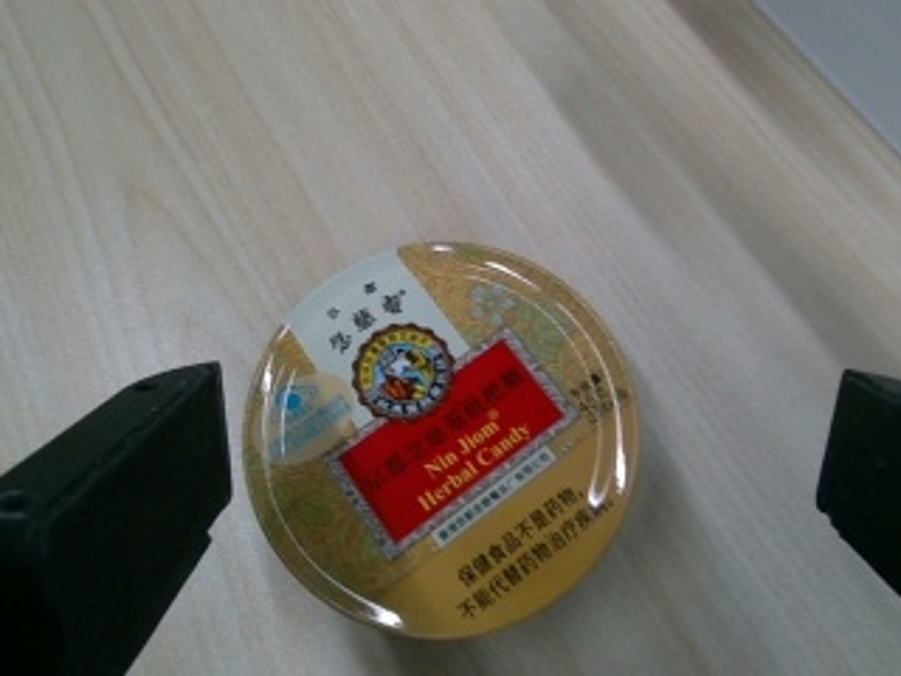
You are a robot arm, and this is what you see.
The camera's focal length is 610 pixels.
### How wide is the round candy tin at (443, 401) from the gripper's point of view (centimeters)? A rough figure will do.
7 cm

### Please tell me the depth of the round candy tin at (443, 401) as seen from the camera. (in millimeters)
108 mm

